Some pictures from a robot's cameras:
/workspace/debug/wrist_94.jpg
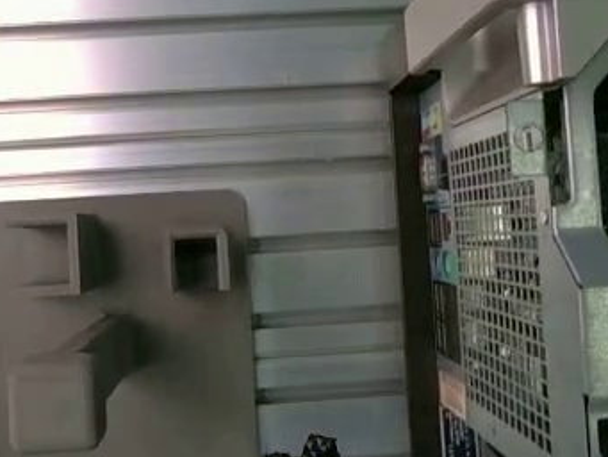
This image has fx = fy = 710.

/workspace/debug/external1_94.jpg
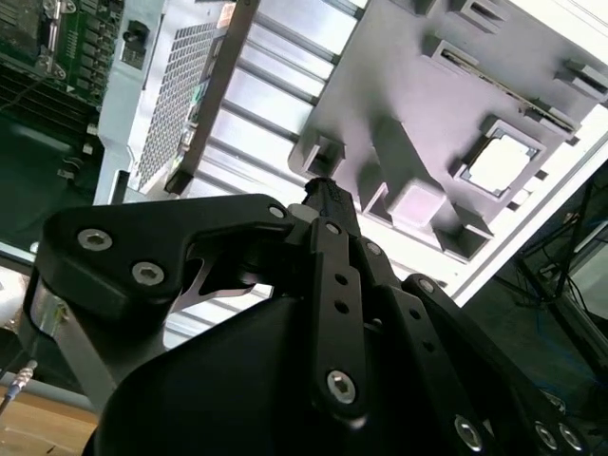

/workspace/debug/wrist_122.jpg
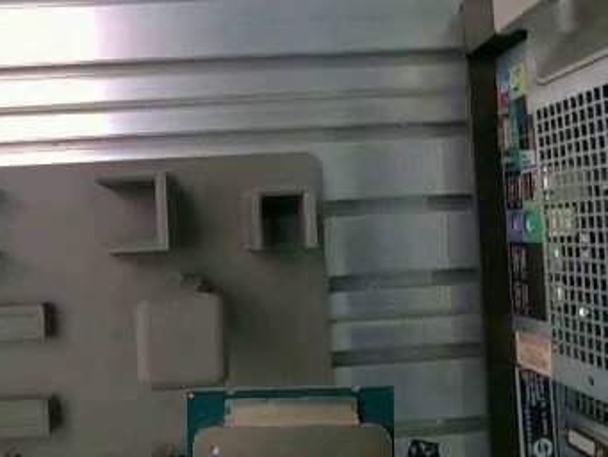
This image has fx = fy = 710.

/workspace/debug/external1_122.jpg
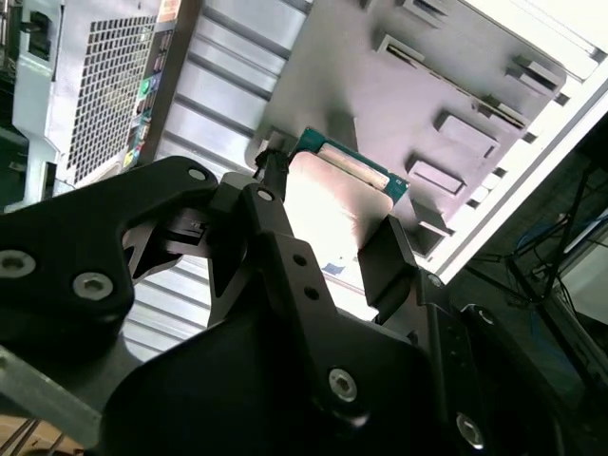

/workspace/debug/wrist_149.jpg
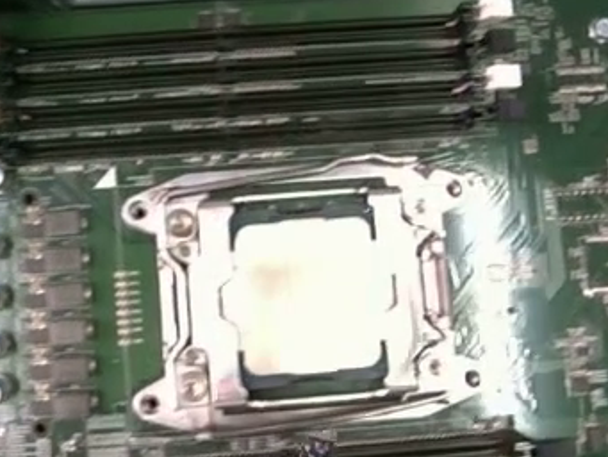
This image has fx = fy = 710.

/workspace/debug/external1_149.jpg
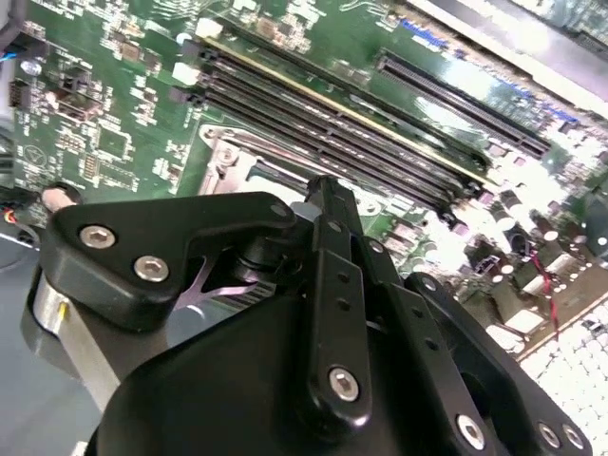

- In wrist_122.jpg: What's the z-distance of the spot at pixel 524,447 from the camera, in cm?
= 37.1
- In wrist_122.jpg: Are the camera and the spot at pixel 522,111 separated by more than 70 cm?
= No
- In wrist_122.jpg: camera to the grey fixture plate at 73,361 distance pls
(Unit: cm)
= 35.5
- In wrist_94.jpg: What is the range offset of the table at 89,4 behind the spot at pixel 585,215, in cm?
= 13.4
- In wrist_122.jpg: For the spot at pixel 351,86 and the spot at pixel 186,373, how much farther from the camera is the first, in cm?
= 15.5
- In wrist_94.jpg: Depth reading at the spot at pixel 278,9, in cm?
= 37.5
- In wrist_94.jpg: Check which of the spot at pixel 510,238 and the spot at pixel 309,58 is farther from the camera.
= spot at pixel 309,58
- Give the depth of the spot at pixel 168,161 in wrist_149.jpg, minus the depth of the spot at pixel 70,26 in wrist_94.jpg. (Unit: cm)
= -15.5
